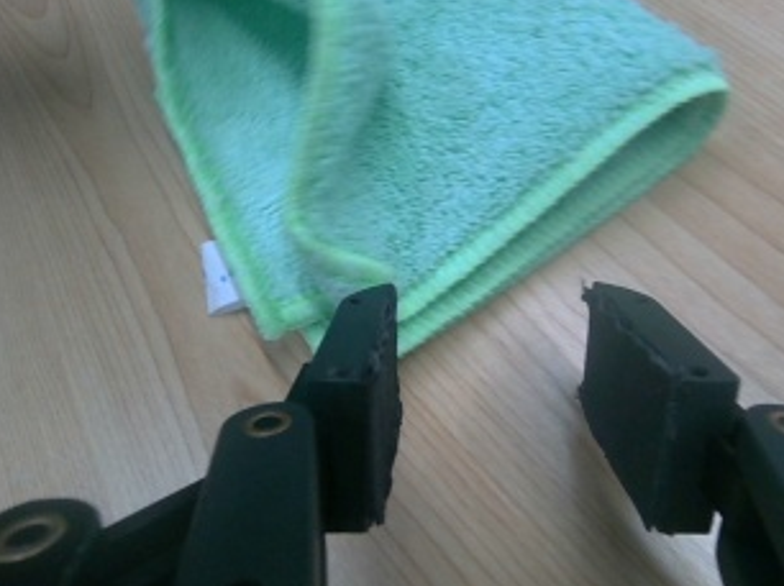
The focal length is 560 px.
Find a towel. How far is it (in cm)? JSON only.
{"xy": [416, 129], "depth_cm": 13.2}
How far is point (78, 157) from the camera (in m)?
0.193
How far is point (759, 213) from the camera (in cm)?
13.4
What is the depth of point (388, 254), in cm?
11.6
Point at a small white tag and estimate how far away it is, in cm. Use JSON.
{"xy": [224, 300], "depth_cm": 15.0}
